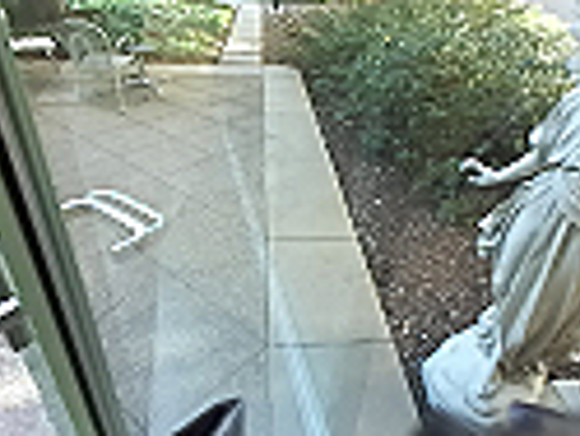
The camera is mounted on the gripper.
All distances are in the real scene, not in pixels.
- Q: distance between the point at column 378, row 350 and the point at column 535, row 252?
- Roughly 0.73 metres.
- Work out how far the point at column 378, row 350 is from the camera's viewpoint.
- Roughly 1.54 metres.
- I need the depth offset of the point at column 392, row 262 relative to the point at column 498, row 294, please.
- 0.84 metres more distance.
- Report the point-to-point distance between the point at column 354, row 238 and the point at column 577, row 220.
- 1.15 metres
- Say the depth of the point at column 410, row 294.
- Roughly 1.85 metres from the viewpoint.
